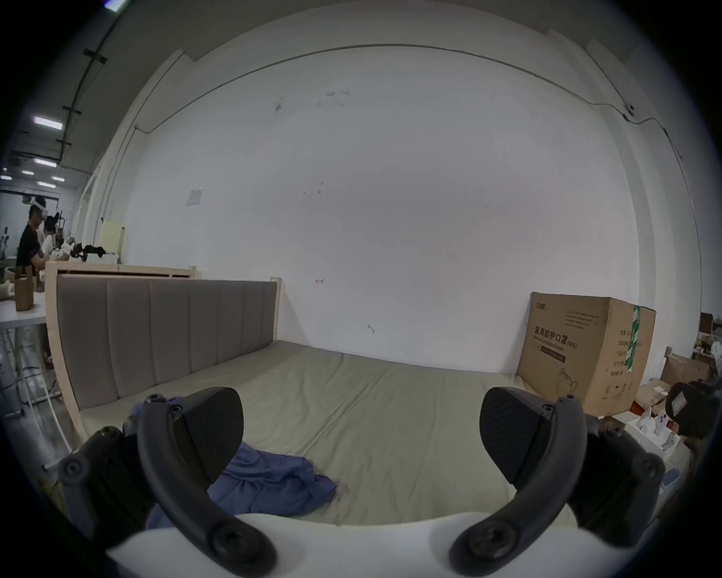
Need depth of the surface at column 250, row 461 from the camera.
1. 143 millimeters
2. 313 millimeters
2

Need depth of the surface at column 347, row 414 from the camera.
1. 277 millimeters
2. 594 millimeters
2

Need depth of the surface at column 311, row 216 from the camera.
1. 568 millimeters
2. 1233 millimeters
2

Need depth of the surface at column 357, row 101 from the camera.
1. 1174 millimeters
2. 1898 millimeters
1

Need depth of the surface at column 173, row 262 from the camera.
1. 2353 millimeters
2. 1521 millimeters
2

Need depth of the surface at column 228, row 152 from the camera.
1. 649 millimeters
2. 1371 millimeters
2

